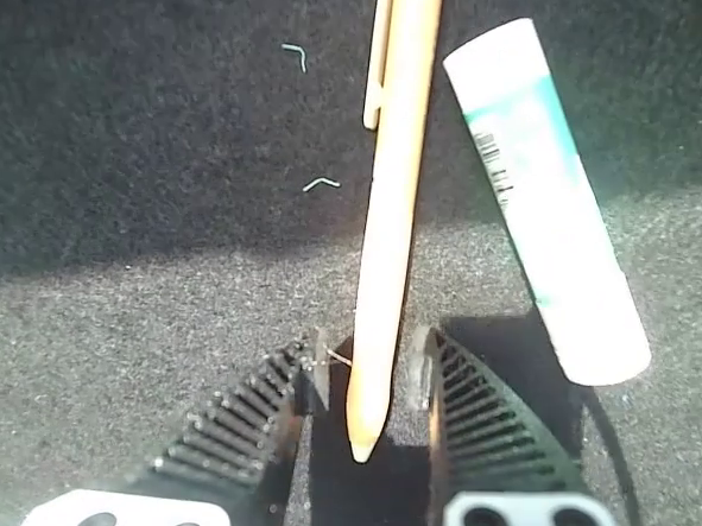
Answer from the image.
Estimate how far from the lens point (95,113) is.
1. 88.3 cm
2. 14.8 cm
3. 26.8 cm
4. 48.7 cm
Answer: 2
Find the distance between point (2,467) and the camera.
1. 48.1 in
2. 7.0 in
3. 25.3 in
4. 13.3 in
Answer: 2
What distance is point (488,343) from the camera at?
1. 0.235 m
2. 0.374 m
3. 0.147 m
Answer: 3
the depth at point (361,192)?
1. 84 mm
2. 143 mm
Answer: 2
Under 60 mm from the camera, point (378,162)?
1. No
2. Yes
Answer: 1
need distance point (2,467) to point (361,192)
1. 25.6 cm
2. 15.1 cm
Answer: 2
